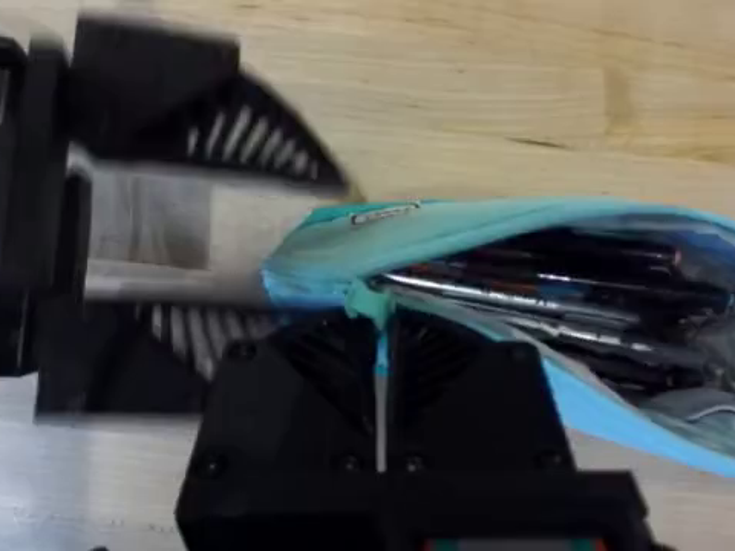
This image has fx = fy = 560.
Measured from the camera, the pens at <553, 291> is 0.261 m away.
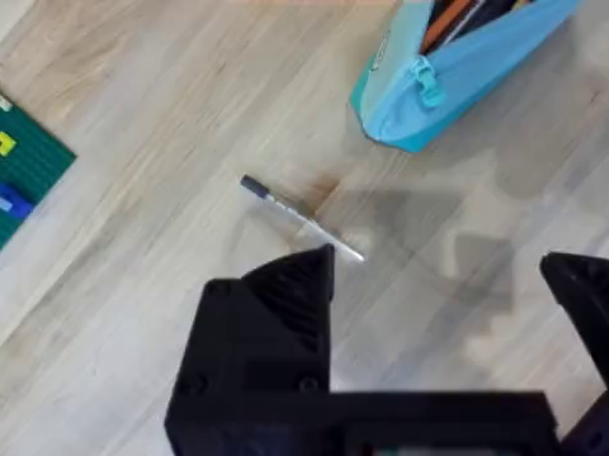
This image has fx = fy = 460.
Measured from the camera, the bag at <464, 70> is 0.337 m away.
